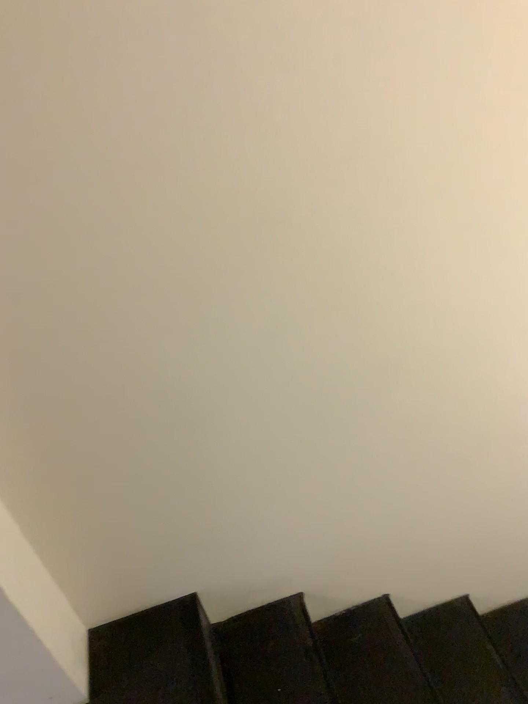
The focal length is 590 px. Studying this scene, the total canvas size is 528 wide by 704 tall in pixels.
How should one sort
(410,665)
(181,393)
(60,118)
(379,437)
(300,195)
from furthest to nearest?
(410,665) → (379,437) → (181,393) → (300,195) → (60,118)

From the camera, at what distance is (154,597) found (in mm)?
1532

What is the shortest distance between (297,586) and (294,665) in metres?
0.22

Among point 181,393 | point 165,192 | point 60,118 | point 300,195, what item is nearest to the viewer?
point 60,118

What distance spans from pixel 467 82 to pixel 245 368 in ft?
2.19

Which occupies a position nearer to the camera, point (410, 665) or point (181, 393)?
point (181, 393)

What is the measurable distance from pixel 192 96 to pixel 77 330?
1.48 ft

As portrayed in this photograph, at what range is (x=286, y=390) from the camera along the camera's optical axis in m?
1.28

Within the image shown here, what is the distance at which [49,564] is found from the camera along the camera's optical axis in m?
1.37

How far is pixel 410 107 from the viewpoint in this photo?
3.31 feet

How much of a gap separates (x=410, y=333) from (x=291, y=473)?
0.44 m

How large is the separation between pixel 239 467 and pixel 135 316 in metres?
0.47

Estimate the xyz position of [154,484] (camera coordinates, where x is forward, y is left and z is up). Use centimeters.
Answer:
(132, 25, -30)

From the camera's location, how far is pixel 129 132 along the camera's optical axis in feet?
2.98

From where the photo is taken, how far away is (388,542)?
1689mm

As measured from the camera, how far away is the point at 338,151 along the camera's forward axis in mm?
1016

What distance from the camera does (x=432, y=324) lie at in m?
1.29

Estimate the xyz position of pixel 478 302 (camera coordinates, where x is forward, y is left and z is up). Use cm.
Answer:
(129, -47, 10)

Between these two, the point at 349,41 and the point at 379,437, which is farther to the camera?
the point at 379,437

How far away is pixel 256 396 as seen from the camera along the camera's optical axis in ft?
4.14

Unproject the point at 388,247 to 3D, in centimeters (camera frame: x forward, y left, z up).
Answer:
(115, -24, 20)

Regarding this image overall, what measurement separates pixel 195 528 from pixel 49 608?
1.19 ft

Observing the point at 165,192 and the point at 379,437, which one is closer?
the point at 165,192
